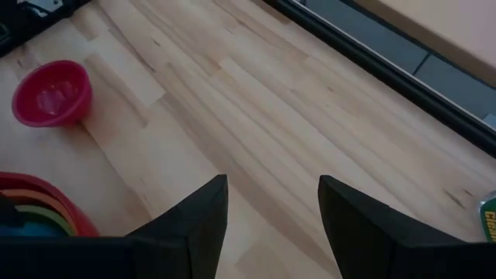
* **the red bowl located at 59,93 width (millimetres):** 117
